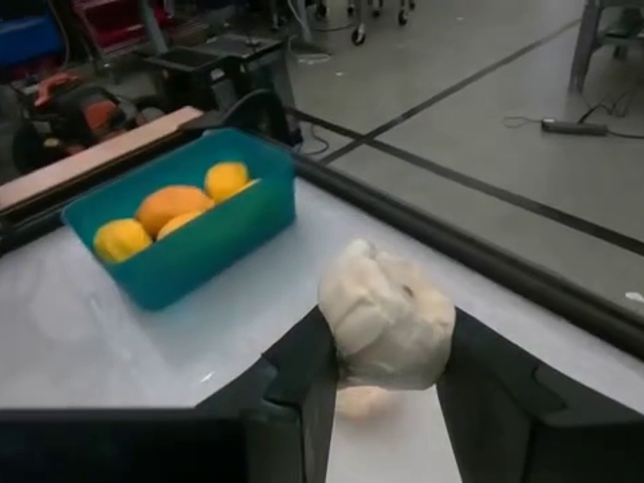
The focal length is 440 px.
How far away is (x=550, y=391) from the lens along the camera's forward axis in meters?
0.06

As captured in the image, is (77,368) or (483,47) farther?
(483,47)

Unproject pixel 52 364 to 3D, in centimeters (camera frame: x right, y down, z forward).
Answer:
(-21.3, 9.8, 35.9)

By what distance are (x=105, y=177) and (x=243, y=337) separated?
0.35 meters

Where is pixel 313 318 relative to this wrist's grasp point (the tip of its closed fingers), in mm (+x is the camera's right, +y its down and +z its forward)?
(-20, -3, -13)

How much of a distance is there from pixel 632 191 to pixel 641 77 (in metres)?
1.17

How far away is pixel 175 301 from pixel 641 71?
2993mm

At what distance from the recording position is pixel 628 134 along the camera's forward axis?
6.352 ft

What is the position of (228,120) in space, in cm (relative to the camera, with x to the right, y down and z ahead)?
(-12.2, -16.0, 58.7)

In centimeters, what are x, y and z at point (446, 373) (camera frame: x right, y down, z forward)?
(2.7, 2.8, 9.1)

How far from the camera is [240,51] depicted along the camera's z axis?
6.943 feet

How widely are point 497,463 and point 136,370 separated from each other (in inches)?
12.75

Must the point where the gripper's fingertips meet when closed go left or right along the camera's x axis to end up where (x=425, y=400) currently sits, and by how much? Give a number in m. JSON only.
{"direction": "right", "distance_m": 0.049}

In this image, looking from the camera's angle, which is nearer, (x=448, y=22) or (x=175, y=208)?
(x=175, y=208)

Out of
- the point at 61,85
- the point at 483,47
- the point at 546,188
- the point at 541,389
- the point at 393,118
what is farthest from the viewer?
the point at 483,47

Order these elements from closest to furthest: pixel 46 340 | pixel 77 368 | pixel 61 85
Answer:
pixel 77 368, pixel 46 340, pixel 61 85

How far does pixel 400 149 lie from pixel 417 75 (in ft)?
3.19

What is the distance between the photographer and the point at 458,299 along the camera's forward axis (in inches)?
13.10

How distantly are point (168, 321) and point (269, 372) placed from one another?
0.33m

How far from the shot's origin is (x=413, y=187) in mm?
1890

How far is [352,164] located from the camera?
2125 millimetres

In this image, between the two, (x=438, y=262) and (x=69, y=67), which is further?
(x=69, y=67)

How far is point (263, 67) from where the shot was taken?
2146 millimetres

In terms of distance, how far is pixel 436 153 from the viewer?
207.7cm

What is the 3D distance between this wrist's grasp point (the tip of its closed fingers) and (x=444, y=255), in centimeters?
28.0

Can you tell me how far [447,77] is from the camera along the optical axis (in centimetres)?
278.4

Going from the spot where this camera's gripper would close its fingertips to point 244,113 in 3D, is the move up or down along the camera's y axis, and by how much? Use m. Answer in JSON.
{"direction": "up", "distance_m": 0.191}
